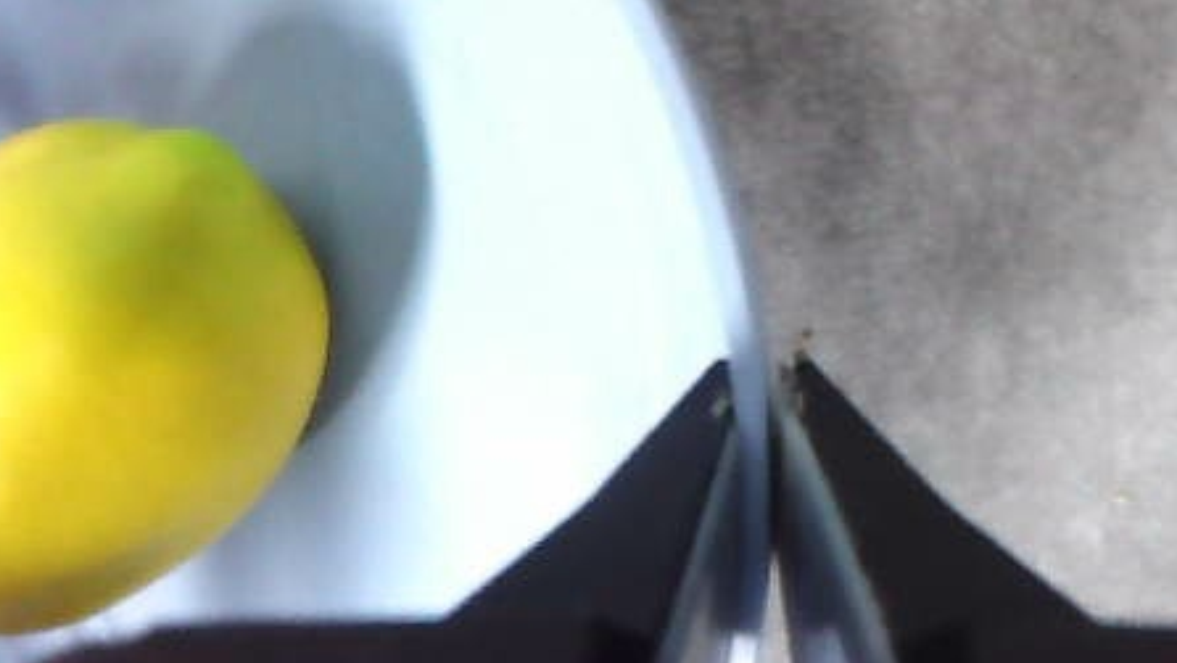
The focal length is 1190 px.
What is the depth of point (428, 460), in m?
0.182
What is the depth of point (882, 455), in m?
0.105
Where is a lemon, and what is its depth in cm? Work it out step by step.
Pixel: (93, 363)
Endpoints: (112, 122), (112, 603)
Apparent size = 603 - 122 = 481 px
Real size: about 6.8 cm
Distance from the camera = focal length * real size / apparent size = 1190 * 6.8 / 481 = 16.8 cm
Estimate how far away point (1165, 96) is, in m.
0.176
